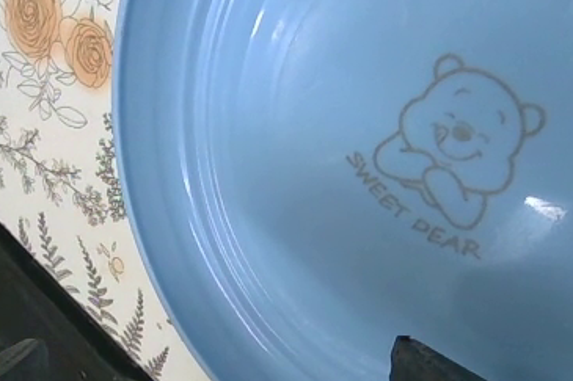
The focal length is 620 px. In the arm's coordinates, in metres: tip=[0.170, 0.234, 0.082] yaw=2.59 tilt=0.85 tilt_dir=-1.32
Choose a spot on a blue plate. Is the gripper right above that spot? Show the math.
Blue plate: at (429, 116)
Where the gripper would land: (329, 295)
Gap right in the picture ≈ 0.026 m
Gap up in the picture ≈ 0.053 m
Picture right, in the arm's axes = (cos(yaw), sin(yaw)) = (cos(2.59), sin(2.59)) = (-0.852, 0.524)
Picture up, in the arm's axes = (-sin(yaw), cos(yaw)) = (-0.524, -0.852)
Move = gap right · picture right + gap up · picture up = 0.026 · (-0.852, 0.524) + 0.053 · (-0.524, -0.852) = (-0.050, -0.032) m
Target = tip + move = (0.170, 0.234) + (-0.050, -0.032) = (0.120, 0.202) m
Distance to move = √((-0.050)² + (-0.032)²) = 0.059 m
Lined up (within 0.02 m)? 0.059 ≥ 0.02, so no
